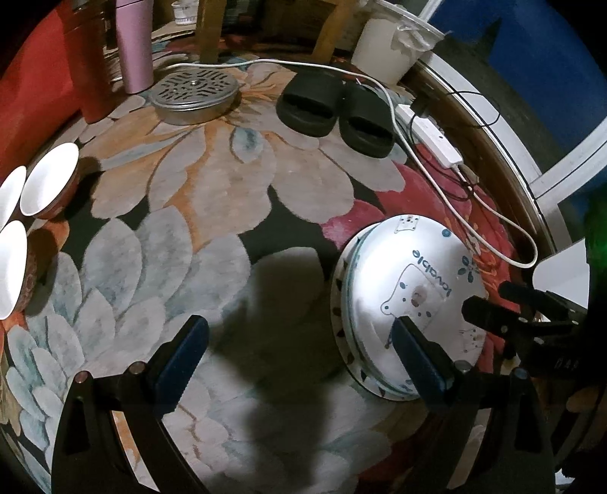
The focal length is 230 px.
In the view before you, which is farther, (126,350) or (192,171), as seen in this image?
(192,171)

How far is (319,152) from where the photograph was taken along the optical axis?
1.005 feet

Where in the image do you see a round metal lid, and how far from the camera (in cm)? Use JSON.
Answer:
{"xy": [194, 93], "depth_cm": 24.6}

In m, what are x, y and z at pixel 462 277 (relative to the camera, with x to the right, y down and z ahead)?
(0.194, 0.029, 0.236)

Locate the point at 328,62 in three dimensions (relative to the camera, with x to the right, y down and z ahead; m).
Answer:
(0.064, -0.473, 0.435)

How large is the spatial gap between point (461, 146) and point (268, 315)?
652mm

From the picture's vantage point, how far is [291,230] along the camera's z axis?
0.248 m

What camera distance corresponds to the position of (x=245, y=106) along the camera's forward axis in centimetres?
30.8

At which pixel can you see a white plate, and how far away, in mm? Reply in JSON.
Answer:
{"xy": [417, 281], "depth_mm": 232}

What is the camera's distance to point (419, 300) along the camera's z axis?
225mm

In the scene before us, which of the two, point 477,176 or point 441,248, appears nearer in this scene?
point 441,248

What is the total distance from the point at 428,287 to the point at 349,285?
11.3cm

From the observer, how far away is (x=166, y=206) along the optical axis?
21.8 centimetres

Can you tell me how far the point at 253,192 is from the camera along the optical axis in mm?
253

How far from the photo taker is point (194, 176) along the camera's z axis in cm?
24.0

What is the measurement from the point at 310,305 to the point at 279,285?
36mm

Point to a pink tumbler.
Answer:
(133, 46)

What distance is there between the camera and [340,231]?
26.6 centimetres

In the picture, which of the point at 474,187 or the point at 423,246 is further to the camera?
the point at 474,187

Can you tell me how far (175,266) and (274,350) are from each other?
0.121 m
